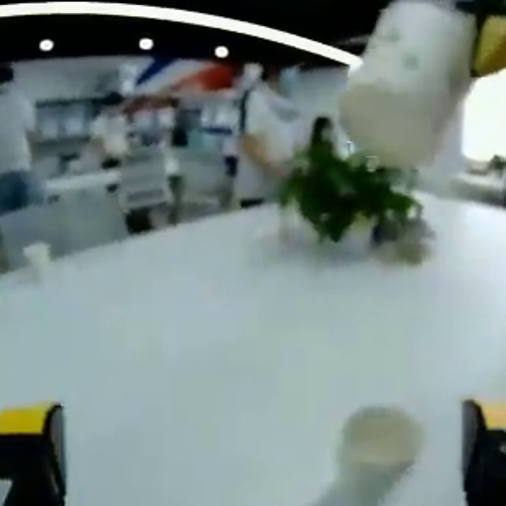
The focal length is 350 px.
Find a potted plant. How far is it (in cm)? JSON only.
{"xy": [350, 194], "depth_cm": 82.8}
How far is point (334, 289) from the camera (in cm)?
76.3
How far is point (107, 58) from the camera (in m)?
4.35
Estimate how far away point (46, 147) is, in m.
4.06
